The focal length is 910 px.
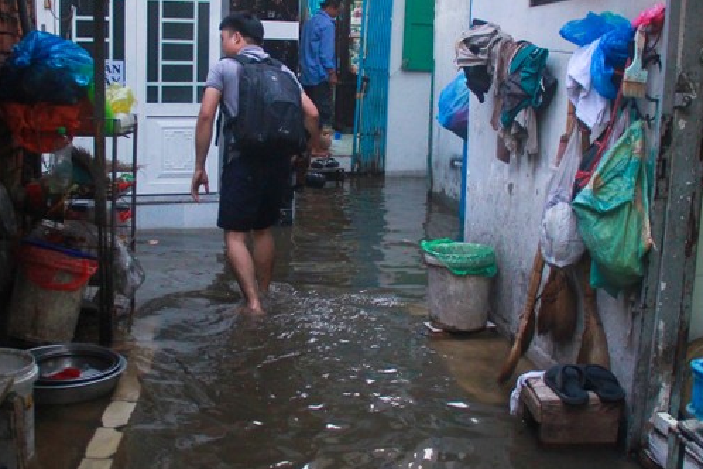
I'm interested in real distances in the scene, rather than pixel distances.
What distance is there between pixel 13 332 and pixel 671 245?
12.1ft

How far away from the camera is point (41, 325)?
211 inches

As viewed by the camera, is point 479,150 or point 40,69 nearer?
point 40,69

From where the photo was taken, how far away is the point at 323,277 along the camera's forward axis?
7922 mm

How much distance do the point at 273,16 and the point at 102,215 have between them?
5.19 m

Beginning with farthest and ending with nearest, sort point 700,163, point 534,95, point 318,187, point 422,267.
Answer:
point 318,187, point 422,267, point 534,95, point 700,163

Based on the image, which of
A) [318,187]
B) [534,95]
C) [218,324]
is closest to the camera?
[534,95]

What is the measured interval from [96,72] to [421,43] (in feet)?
29.8

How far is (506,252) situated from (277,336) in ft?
5.57

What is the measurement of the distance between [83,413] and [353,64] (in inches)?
442

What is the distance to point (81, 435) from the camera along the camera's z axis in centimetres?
456

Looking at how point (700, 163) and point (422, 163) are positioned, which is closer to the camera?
point (700, 163)

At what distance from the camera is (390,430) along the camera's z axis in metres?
4.81

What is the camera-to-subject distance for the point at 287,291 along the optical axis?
24.3 ft

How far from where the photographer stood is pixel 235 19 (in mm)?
6652

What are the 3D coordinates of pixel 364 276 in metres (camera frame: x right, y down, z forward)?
(0.12, 0.37, 8.05)

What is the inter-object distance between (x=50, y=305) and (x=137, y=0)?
5.03m

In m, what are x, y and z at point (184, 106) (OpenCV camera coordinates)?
(-1.81, -1.38, 9.79)

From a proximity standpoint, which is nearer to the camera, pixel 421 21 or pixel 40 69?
pixel 40 69

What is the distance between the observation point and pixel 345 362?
580 cm

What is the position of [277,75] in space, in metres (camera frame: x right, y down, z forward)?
(-0.52, -1.11, 6.39)

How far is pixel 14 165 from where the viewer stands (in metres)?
6.20

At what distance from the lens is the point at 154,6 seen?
31.3 feet
